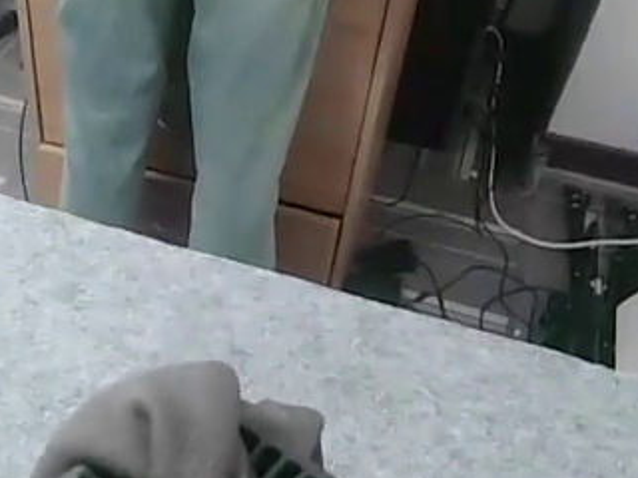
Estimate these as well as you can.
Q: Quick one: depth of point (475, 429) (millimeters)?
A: 486
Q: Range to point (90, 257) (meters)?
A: 0.545
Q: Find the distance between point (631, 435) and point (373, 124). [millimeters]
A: 802
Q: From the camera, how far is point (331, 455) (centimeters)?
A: 46.4
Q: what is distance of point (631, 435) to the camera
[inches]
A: 19.4
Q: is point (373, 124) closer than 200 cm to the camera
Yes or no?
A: Yes
